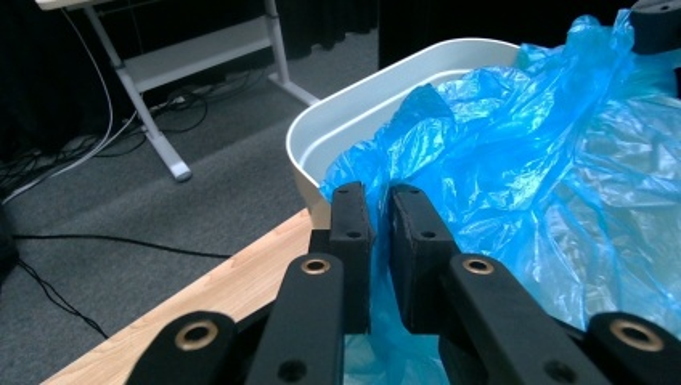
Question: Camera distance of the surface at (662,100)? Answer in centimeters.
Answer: 17 centimeters

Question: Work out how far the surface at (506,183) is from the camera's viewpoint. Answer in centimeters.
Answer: 15 centimeters

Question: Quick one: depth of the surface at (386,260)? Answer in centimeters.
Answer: 10 centimeters

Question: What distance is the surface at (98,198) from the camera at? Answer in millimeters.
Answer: 1431 millimeters

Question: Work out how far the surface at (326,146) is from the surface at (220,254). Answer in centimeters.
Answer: 113 centimeters

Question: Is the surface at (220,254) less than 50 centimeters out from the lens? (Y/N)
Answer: N

